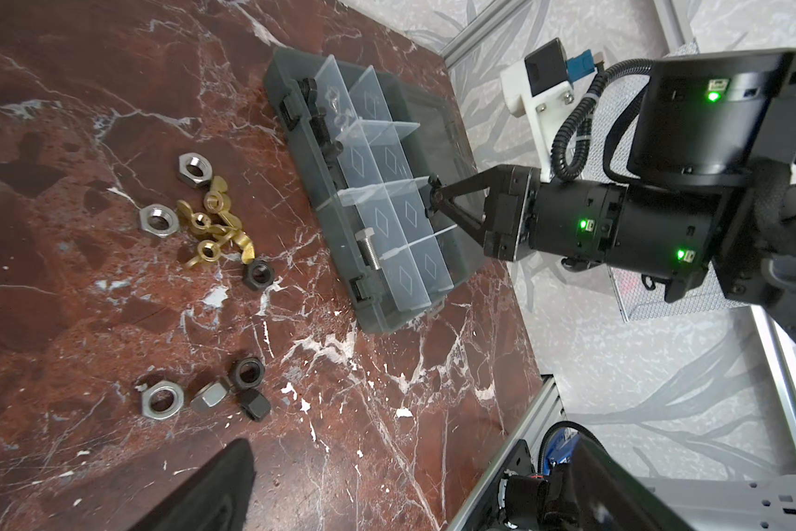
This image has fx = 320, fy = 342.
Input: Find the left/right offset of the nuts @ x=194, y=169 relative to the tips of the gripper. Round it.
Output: 0.19 meters to the left
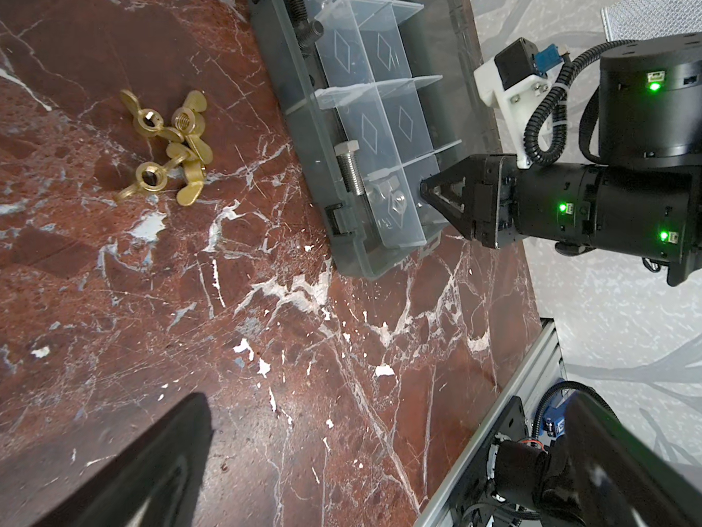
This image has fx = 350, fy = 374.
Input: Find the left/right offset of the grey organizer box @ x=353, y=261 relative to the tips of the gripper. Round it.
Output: 0.03 meters to the left
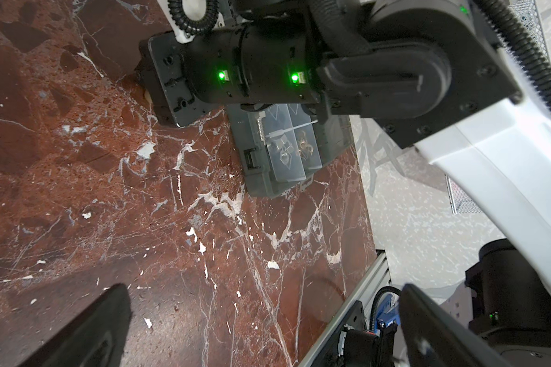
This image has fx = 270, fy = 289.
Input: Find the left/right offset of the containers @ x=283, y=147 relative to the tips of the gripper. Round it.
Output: 0.03 meters to the right
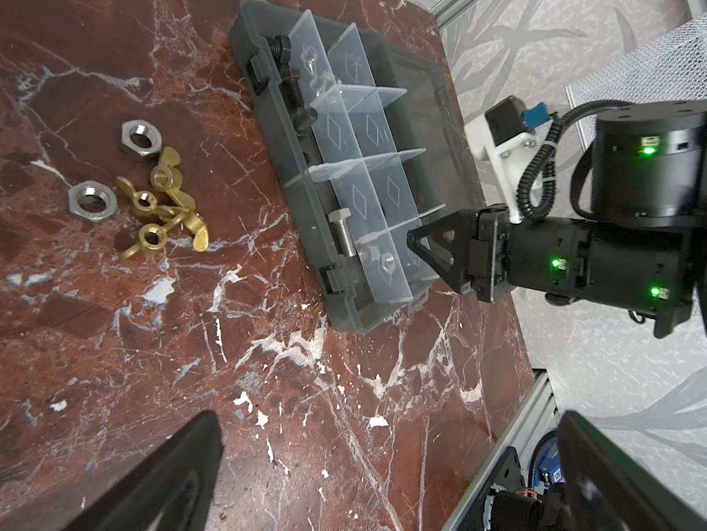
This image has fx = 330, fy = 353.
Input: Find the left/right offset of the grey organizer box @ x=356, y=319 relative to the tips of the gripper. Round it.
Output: 0.03 meters to the left
